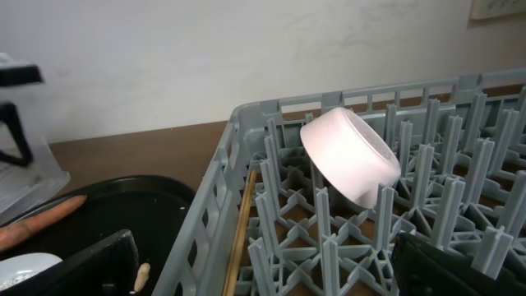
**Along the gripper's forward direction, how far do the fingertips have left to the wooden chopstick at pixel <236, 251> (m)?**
0.130 meters

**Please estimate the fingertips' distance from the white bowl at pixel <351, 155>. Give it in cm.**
18.4 centimeters

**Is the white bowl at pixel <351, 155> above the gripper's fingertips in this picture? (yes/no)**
Yes

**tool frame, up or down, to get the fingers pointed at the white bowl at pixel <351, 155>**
Down

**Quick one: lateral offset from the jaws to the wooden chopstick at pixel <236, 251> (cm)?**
2.5 centimeters to the left

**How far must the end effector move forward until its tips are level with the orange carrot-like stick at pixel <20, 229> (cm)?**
21.4 centimeters

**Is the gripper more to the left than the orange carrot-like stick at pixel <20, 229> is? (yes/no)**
No

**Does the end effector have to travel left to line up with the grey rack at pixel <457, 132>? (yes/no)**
No

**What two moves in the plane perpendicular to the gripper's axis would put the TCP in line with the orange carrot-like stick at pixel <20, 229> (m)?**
0.336 meters to the left, 0.187 meters down

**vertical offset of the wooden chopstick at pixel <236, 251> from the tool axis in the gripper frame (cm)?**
13.7 centimeters down

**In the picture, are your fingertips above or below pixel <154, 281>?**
Above

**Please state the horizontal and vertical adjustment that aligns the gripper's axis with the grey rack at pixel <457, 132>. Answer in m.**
0.229 meters to the right, 0.042 meters down

